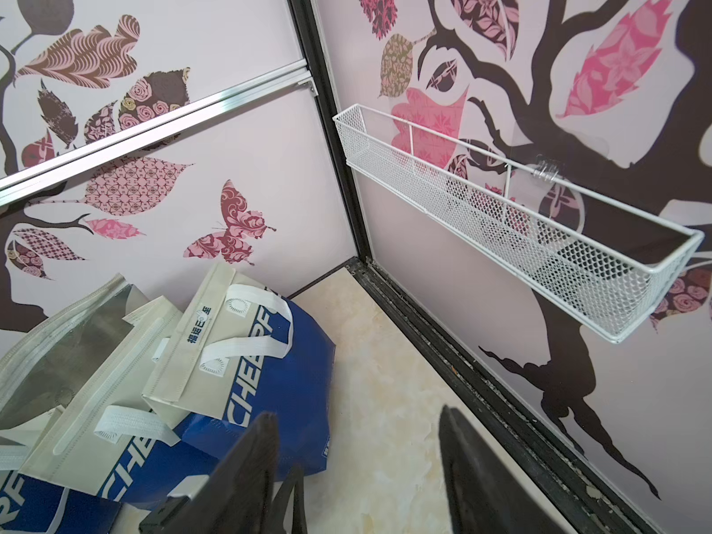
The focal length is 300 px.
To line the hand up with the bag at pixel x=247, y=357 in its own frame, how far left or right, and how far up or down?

0.141 meters to the left, 0.187 meters down

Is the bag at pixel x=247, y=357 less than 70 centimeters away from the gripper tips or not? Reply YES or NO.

YES

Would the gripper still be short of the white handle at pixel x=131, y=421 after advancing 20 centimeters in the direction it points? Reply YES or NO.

NO

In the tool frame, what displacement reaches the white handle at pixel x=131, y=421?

0.263 meters to the left, 0.227 meters down, 0.167 meters forward

